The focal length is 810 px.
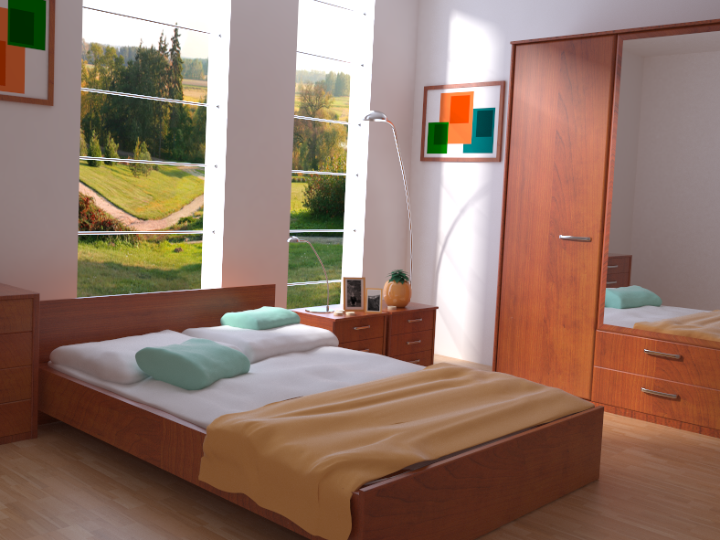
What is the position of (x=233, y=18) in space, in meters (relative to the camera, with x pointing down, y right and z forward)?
(-1.40, -0.70, 4.46)

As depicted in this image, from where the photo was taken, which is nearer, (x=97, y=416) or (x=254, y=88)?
(x=97, y=416)

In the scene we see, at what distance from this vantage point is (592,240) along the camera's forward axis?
4.35 m

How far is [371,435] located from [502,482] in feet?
1.60

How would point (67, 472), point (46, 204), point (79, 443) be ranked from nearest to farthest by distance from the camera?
point (67, 472) < point (79, 443) < point (46, 204)

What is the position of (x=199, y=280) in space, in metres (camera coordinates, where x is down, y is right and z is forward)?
(0.08, -1.36, 6.81)

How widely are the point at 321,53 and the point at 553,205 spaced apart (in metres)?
3.37

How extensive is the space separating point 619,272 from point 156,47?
406 centimetres

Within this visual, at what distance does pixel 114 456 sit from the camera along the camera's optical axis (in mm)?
3244

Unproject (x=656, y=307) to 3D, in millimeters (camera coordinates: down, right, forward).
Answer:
(187, 1489, 4138)

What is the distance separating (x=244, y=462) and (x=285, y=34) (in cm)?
298

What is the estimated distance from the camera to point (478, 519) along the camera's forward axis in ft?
8.71

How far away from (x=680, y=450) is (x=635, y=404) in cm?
53

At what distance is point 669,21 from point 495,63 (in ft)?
3.65

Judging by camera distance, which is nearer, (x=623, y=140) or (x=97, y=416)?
(x=97, y=416)

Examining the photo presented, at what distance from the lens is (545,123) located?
178 inches

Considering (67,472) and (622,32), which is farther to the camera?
(622,32)

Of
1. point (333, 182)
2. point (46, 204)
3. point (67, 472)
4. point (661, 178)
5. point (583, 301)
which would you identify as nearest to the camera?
point (67, 472)

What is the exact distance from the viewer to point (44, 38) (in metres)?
3.66

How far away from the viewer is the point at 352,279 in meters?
4.60

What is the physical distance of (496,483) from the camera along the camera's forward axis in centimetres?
272

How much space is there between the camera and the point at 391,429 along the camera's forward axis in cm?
267

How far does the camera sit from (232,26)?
4455 mm
